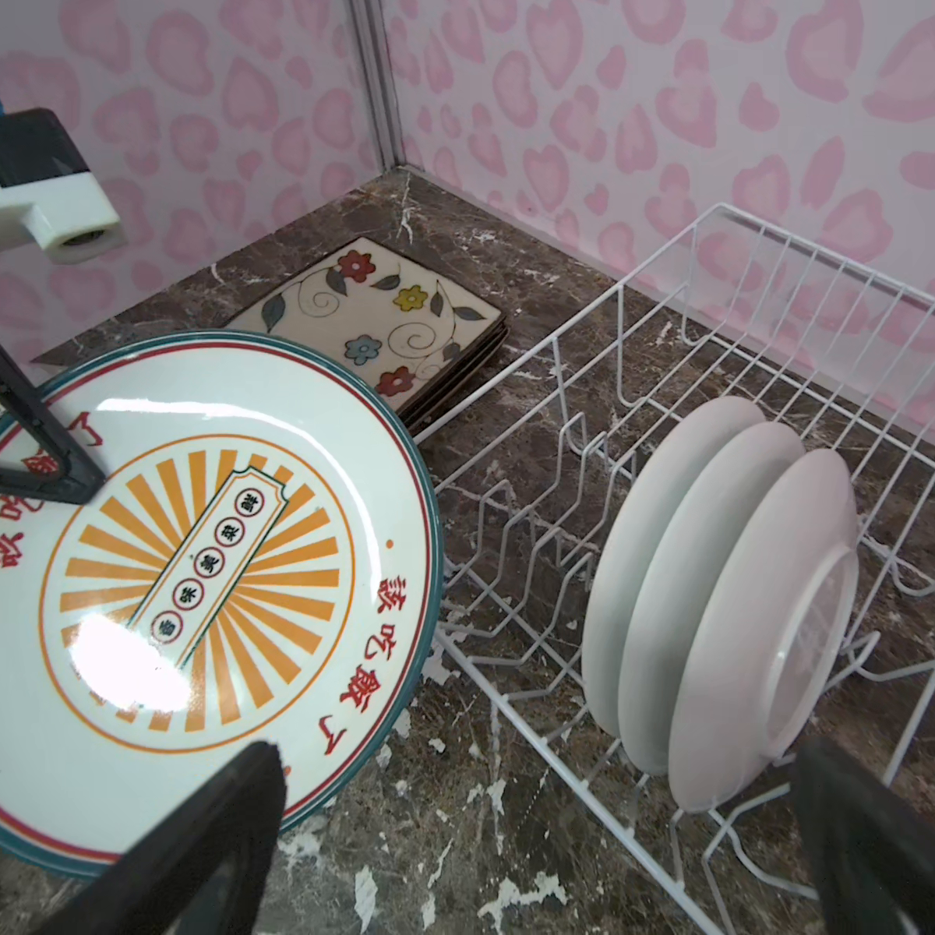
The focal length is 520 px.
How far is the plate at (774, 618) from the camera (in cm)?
25.3
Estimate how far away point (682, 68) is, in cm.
48.4
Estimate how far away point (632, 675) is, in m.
0.237
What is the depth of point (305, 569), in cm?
22.7
